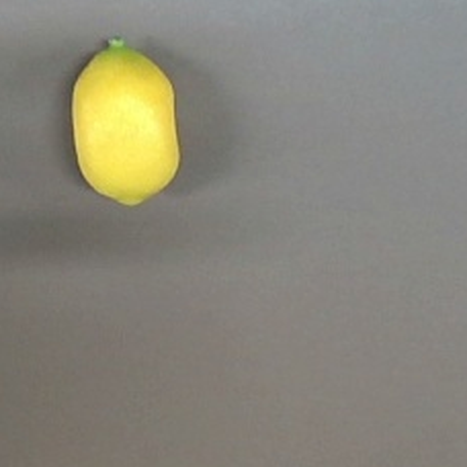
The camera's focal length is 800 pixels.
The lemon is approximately 0.054 m in width.
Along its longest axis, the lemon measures 0.092 m.
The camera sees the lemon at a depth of 0.420 m.
